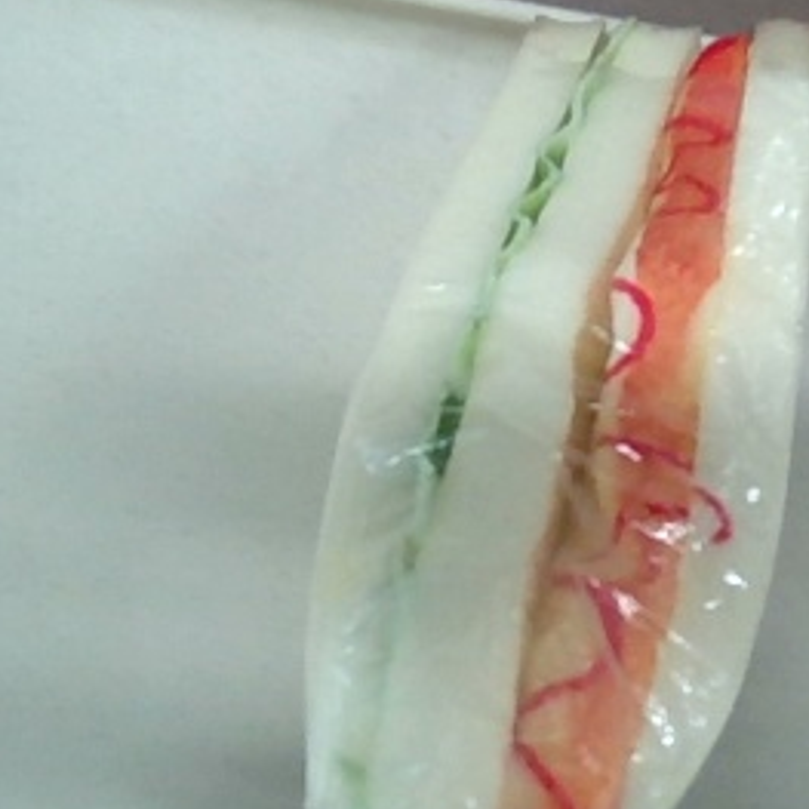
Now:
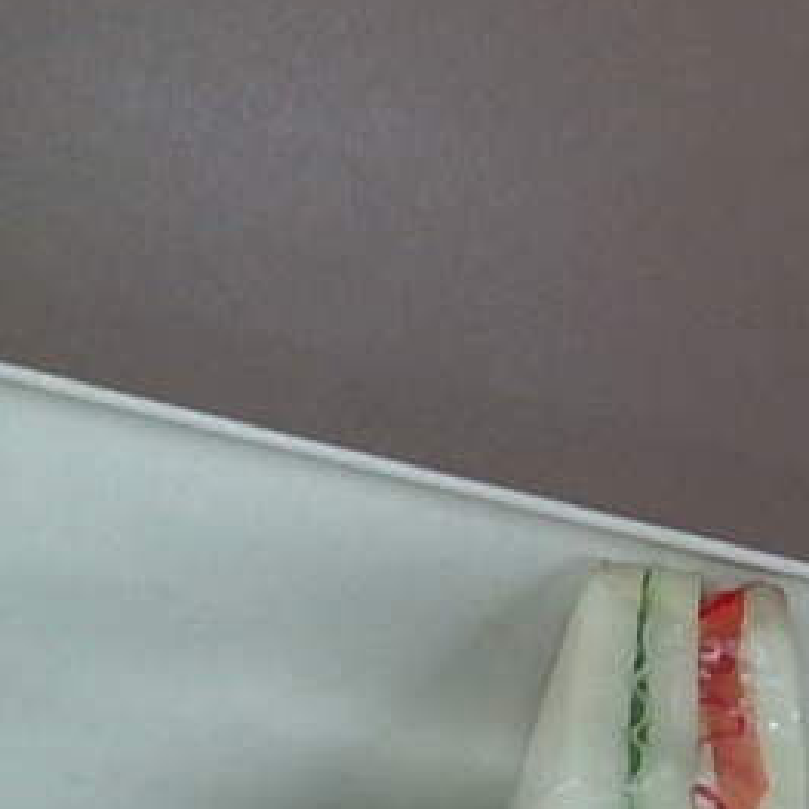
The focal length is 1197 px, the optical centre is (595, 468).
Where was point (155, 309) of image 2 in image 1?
out of view
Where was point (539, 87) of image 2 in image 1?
out of view
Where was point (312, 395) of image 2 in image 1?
out of view
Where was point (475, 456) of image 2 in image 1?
out of view
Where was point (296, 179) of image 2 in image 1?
out of view
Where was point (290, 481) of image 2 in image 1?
[148, 8]
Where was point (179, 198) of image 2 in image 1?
out of view
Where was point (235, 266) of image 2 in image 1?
out of view
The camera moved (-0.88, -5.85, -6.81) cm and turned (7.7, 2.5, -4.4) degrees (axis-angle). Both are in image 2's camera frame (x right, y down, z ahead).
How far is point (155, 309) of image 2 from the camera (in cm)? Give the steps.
Same point in image 1: out of view, so can't triangulate
Estimated depth: about 26.7 cm
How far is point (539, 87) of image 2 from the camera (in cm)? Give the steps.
Same point in image 1: out of view, so can't triangulate
Estimated depth: about 27.1 cm
